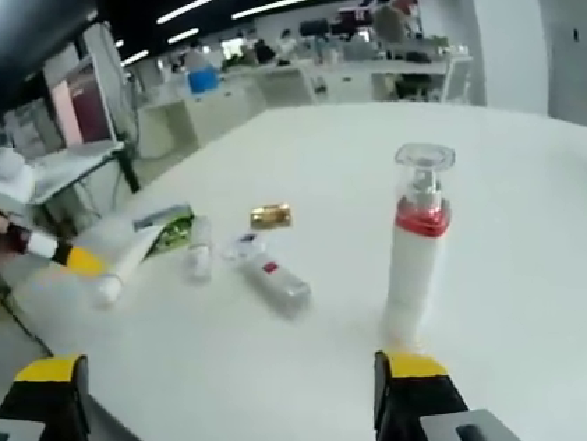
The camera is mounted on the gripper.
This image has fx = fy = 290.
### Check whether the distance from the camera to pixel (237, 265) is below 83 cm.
yes

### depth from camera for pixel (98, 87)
52.5 cm

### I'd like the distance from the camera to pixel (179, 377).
23.8 cm

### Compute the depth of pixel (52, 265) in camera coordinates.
44.1 cm

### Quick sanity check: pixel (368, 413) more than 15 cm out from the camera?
yes

